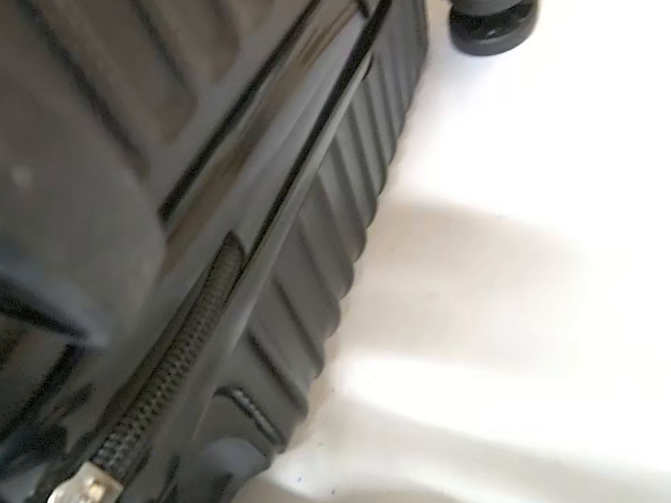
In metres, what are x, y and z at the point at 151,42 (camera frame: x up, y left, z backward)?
(0.042, 0.040, -0.107)

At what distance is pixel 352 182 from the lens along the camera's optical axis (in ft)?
0.76

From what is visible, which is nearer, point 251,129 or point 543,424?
point 251,129

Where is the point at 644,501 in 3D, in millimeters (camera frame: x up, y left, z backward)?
(-75, -97, -170)

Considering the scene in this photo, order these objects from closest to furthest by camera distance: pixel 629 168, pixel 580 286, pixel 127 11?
pixel 127 11
pixel 580 286
pixel 629 168

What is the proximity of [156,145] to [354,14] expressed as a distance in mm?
95

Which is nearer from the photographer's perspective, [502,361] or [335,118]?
[335,118]

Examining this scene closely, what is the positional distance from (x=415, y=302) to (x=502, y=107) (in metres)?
0.13

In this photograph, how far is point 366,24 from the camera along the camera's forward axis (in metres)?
0.19

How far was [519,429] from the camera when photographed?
19.1 cm

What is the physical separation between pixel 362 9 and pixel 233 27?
67 millimetres

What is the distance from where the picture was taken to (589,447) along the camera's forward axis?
0.18 meters

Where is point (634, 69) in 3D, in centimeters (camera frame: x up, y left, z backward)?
(8.6, -15.0, -29.2)

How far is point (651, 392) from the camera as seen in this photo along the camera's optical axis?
190 millimetres

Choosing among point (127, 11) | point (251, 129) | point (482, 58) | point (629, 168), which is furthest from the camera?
point (482, 58)

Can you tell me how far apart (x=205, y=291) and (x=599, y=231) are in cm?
18.2

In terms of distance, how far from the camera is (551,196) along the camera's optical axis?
0.25 m

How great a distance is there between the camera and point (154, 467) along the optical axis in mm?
110

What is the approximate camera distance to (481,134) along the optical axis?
11.48 inches

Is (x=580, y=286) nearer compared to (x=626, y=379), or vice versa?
(x=626, y=379)

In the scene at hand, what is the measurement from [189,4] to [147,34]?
0.049 ft

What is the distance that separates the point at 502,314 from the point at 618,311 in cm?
4.0

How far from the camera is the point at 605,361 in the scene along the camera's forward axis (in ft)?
0.66
